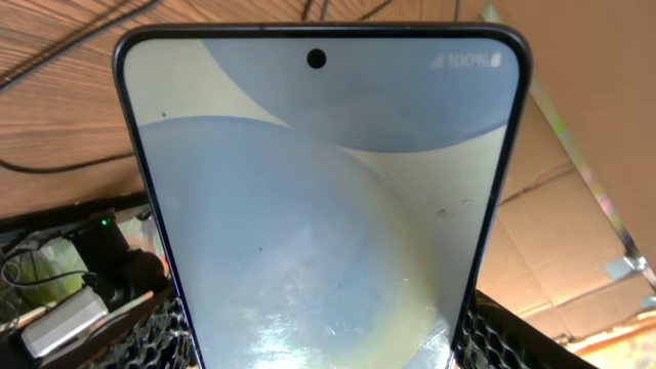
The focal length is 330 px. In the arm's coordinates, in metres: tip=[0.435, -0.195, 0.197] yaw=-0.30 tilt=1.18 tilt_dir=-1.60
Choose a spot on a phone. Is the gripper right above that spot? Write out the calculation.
Phone: at (322, 133)
Spot straight below the gripper: (325, 302)
Error right in the picture ≈ 0.022 m
Error up in the picture ≈ 0.033 m
Picture right, in the arm's axes = (cos(yaw), sin(yaw)) = (cos(-0.30), sin(-0.30)) = (0.955, -0.296)
Picture up, in the arm's axes = (-sin(yaw), cos(yaw)) = (0.296, 0.955)
Move = error right × picture right + error up × picture up = 0.022 × (0.955, -0.296) + 0.033 × (0.296, 0.955) = (0.031, 0.025) m
New position = tip + move = (0.435, -0.195) + (0.031, 0.025) = (0.466, -0.170) m
Distance to move = √(0.031² + 0.025²) = 0.040 m
Lined up (within 0.02 m)? 0.040 ≥ 0.02, so no
